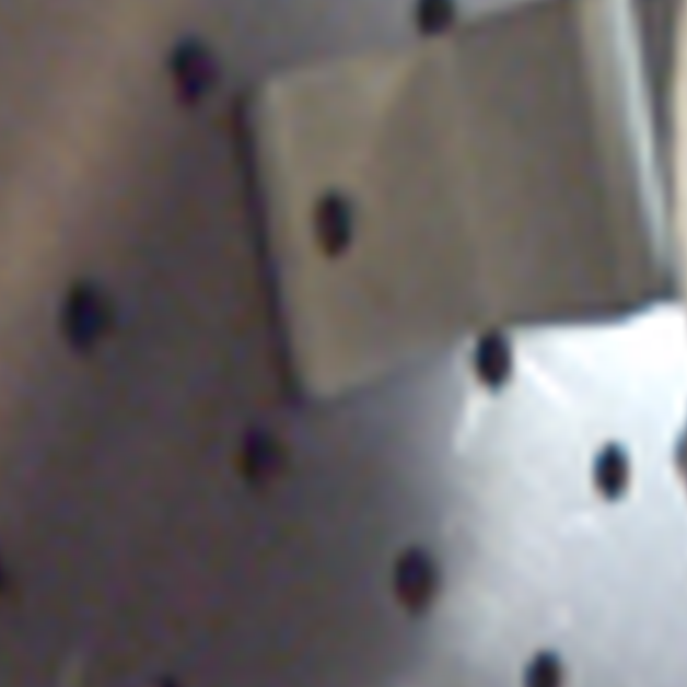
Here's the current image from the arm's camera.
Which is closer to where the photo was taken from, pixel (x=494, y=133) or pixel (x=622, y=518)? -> Pixel (x=494, y=133)
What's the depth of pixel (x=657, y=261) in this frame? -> Around 5.3 inches
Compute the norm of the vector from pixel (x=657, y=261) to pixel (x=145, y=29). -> Around 2.4 inches
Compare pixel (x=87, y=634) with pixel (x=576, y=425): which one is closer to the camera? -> Pixel (x=87, y=634)
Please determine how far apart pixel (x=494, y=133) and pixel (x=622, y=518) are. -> Around 1.9 inches
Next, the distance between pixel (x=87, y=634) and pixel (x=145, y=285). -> Around 1.2 inches
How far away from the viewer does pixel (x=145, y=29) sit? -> Around 5.3 inches
